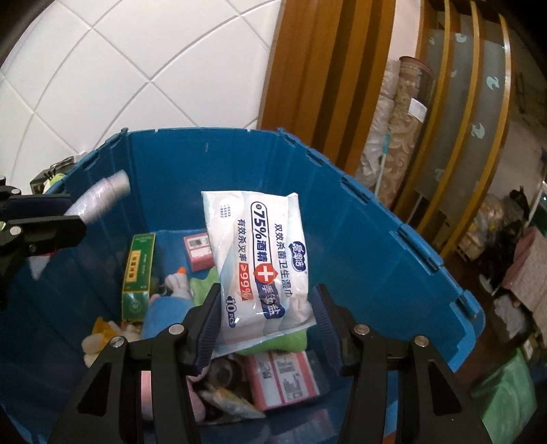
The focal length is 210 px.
What's the distance from my viewpoint to the point at x=239, y=247?
a) 12.3 cm
b) 21.4 cm
a
Give an estimate of the distance between the point at x=262, y=164 and the point at x=134, y=170.
a) 96.8 cm
b) 33.0 cm
c) 19.3 cm
d) 56.5 cm
b
Can you tell if the point at x=167, y=188 is closer to the camera than the point at x=285, y=126?
a) Yes
b) No
a
